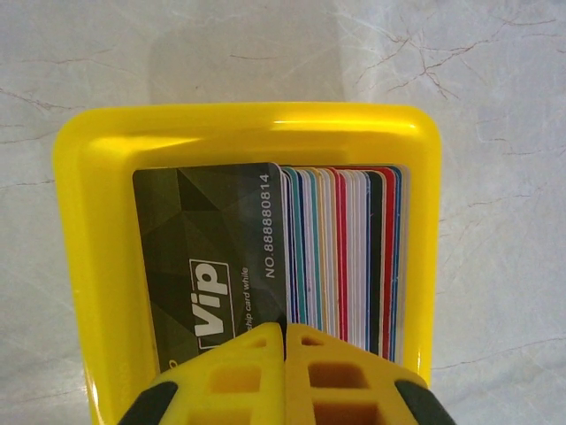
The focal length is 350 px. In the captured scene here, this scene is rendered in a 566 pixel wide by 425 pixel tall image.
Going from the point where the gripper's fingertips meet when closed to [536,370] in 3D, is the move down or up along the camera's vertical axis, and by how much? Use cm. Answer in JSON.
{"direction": "down", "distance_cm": 4.0}

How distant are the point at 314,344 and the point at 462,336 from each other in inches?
4.23

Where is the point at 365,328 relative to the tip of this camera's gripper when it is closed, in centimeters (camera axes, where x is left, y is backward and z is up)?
(-2.3, -0.6, 0.3)

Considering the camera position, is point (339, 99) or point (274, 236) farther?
point (339, 99)

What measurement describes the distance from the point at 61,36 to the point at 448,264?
0.16 meters

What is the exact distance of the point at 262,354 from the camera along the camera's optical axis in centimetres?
7.4

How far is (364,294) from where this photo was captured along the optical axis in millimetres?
97

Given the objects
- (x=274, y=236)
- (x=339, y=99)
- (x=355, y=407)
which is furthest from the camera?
(x=339, y=99)

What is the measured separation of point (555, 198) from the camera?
0.490 feet

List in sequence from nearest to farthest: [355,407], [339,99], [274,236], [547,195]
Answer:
[355,407], [274,236], [339,99], [547,195]

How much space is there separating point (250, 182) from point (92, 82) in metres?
0.07

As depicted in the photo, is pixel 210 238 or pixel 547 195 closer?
pixel 210 238

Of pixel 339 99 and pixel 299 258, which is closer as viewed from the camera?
pixel 299 258

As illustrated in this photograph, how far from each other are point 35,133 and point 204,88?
0.177 feet

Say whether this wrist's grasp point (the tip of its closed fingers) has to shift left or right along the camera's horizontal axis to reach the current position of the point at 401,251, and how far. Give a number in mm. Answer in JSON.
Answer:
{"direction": "right", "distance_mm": 33}

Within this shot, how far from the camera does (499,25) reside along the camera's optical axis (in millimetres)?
130

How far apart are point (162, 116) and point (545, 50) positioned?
148 millimetres

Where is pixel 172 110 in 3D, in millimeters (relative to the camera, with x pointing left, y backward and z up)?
(33, -107, 32)

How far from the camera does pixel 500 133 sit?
0.14m

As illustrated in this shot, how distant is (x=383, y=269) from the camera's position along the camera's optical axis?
9.7cm

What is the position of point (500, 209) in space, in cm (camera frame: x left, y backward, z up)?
(-9.3, -14.5, 0.2)

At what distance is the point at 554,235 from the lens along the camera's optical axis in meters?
0.15

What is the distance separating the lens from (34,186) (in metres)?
0.11

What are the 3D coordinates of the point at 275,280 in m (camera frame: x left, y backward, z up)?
(0.001, -0.089, -0.017)

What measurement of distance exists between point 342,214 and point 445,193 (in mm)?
69

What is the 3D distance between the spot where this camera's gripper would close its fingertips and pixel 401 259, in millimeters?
40

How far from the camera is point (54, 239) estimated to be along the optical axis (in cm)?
11.3
